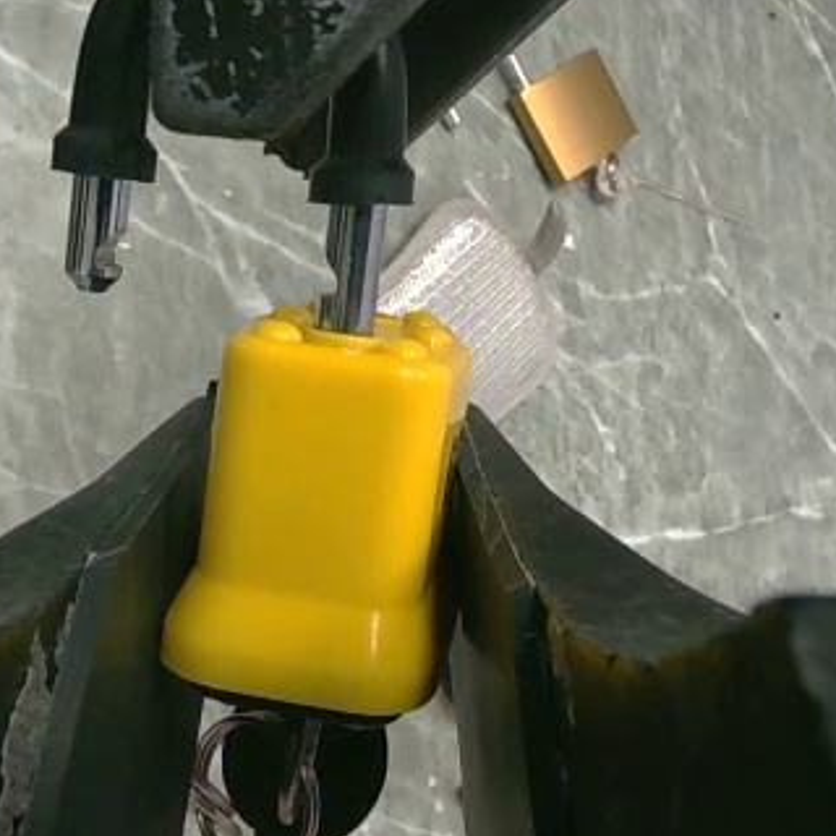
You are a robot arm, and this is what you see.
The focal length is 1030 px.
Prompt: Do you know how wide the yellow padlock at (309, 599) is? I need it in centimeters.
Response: 2.3 centimeters.

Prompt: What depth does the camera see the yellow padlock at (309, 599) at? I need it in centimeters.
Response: 9.7 centimeters.

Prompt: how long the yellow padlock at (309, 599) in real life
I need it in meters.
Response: 0.035 meters.

